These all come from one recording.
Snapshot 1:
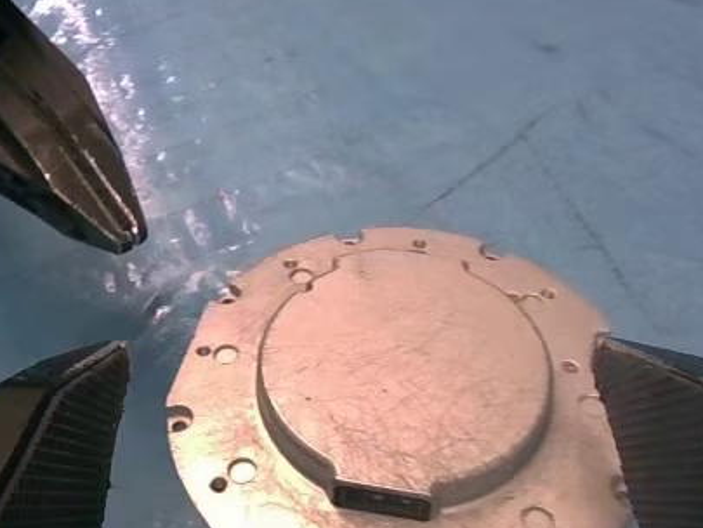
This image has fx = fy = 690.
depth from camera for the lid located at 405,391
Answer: About 12.0 centimeters
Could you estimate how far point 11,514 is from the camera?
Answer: About 6.1 centimeters
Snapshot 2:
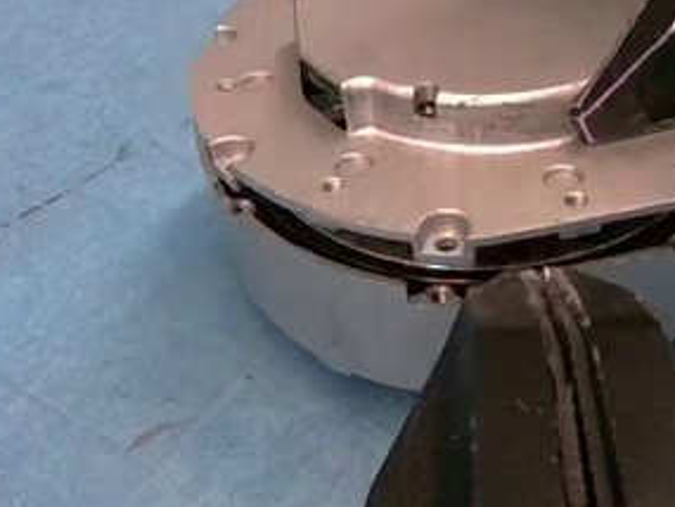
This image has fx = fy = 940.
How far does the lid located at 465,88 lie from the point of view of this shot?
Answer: About 12.3 centimeters
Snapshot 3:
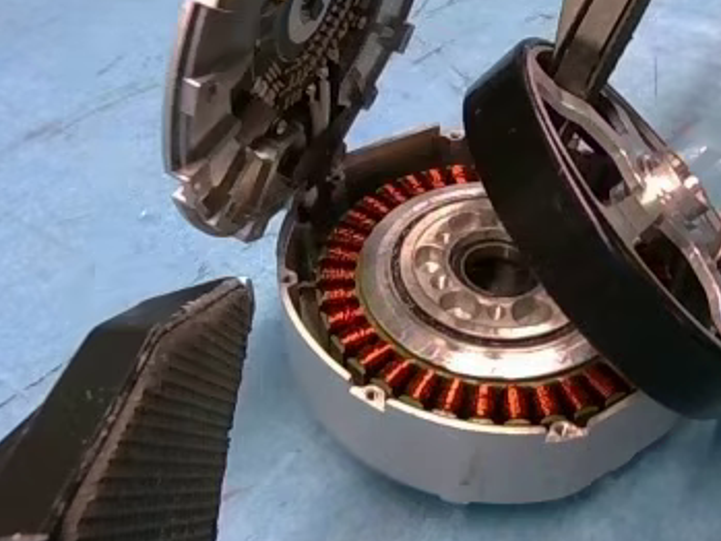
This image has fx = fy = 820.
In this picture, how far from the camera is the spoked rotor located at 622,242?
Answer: About 12.6 centimeters
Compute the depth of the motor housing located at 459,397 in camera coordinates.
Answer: About 14.6 centimeters
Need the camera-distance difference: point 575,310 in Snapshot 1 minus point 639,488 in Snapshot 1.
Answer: About 4.4 centimeters
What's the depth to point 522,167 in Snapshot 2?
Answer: About 12.0 centimeters
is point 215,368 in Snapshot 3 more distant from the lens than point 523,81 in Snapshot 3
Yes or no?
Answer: No
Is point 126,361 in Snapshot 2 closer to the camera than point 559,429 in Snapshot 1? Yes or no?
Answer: No
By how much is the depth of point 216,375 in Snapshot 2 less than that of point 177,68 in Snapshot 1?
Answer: 14.5 centimeters
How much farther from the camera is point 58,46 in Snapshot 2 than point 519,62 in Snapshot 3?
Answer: 6.1 centimeters
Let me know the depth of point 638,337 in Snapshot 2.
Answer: About 7.8 centimeters
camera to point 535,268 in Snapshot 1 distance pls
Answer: About 14.2 centimeters
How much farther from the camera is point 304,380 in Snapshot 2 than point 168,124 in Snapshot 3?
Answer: 3.0 centimeters
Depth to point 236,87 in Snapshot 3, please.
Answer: About 12.8 centimeters
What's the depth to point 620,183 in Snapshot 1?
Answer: About 22.2 centimeters
